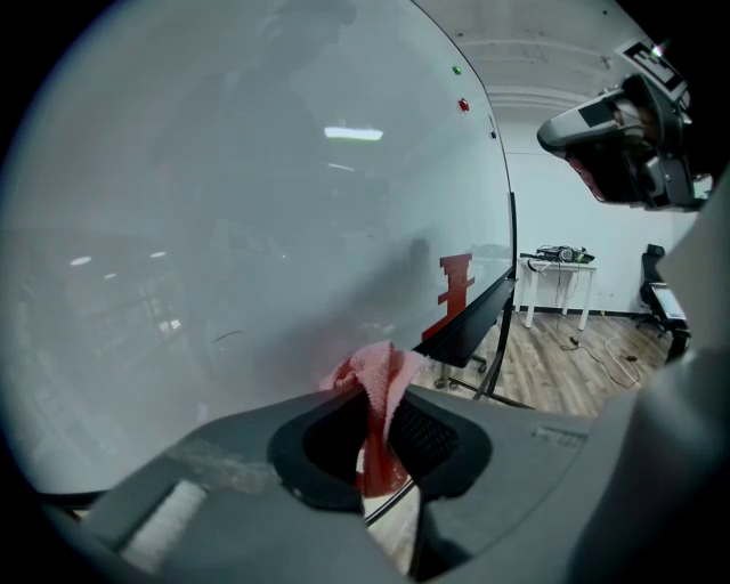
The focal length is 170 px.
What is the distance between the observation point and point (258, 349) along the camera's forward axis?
0.083 m

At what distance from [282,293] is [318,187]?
0.215 ft

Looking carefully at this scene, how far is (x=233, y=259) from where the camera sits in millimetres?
70

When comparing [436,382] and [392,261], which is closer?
[392,261]

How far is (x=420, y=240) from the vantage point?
0.157 metres

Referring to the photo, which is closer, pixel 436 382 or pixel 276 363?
pixel 276 363

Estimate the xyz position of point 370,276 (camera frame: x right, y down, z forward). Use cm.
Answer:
(0.2, -1.5, 12.4)

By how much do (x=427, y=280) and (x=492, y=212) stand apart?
0.326 m

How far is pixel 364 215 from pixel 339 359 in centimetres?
10.3

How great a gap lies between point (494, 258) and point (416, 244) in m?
0.343

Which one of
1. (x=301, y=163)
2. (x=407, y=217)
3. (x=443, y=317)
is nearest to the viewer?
(x=301, y=163)

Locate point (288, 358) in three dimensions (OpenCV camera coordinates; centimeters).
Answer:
(-4.7, 3.7, 9.4)

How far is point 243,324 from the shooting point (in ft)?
0.252

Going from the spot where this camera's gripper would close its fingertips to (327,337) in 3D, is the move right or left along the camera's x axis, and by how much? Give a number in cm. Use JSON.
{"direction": "left", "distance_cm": 3.4}

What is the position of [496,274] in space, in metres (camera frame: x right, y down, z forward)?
(0.348, -0.060, 0.398)

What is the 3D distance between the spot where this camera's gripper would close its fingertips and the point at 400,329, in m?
0.056

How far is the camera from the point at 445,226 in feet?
0.603

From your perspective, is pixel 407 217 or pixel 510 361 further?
pixel 510 361

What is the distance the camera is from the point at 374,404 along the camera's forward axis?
9.3 centimetres

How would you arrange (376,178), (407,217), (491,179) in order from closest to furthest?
(376,178) < (407,217) < (491,179)

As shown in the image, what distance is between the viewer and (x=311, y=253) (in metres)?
0.095

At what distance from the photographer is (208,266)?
2.48 inches

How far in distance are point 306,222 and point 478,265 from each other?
302 millimetres

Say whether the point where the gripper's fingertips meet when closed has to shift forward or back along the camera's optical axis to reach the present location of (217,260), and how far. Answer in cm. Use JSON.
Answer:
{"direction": "back", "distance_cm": 4.5}

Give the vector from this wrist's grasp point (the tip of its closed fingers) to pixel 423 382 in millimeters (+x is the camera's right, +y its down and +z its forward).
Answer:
(403, 577, 1038)

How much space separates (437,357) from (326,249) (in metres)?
0.146

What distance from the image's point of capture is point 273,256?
82mm
